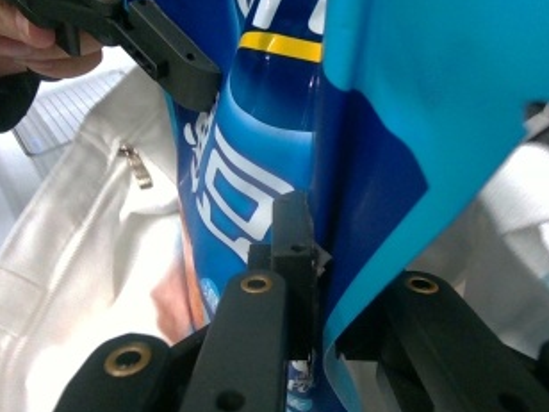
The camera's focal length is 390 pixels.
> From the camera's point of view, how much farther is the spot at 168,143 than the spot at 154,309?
Roughly 6.9 cm
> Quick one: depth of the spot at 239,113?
Roughly 12.8 cm
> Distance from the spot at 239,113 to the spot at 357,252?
Roughly 7.6 cm
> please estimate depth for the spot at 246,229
Roughly 12.8 cm
